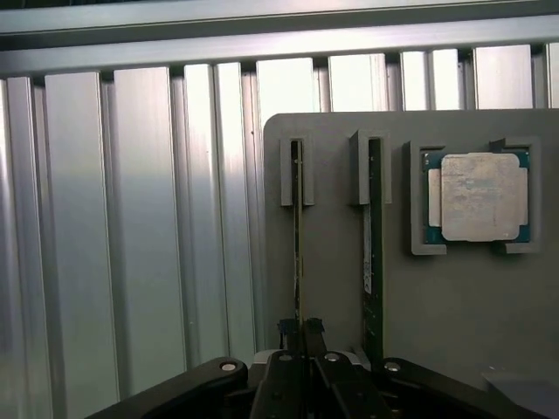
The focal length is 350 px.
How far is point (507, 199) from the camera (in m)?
0.167
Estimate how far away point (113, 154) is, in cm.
19.4
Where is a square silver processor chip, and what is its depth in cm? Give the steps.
Position in the image: (484, 185)
Opposite edges: (483, 153), (483, 241)
Size in the image = 241 - 153 = 88 px
Real size ≈ 4.3 cm
Depth = focal length × real size / size in the image = 350 × 4.3 / 88 = 17.1 cm
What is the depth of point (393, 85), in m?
0.190
